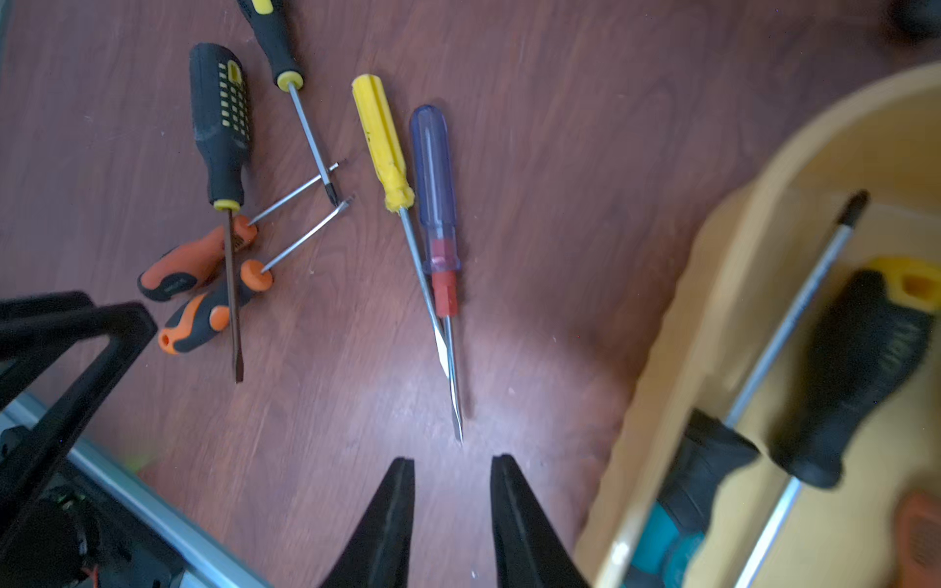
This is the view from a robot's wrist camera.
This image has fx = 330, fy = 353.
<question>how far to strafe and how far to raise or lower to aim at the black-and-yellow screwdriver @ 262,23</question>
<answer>11.4cm to the left, 13.2cm up</answer>
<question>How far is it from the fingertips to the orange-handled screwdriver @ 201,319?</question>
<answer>19.3cm</answer>
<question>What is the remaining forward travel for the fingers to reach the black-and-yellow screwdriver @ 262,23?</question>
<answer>17.2cm</answer>
